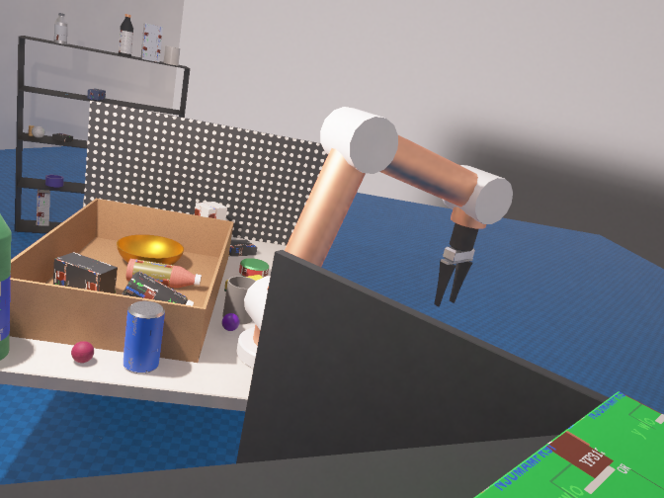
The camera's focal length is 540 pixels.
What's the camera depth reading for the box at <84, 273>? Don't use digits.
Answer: forty-seven inches
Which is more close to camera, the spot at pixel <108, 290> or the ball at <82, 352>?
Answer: the ball at <82, 352>
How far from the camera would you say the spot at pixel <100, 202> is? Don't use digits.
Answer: sixty-one inches
